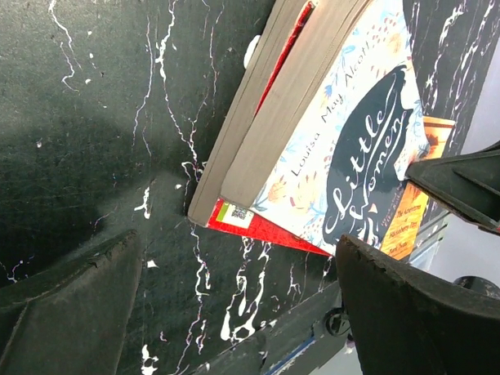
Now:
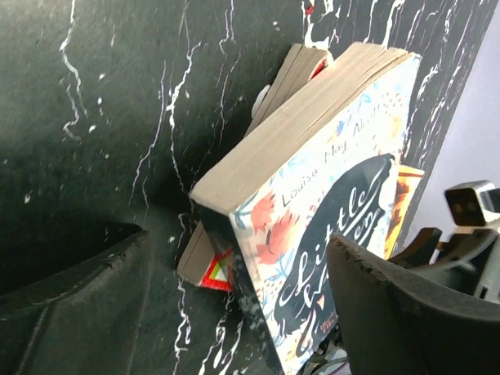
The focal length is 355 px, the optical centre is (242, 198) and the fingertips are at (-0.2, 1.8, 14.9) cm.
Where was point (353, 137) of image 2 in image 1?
[347, 86]
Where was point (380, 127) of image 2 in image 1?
[377, 55]
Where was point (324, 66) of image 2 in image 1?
[312, 8]
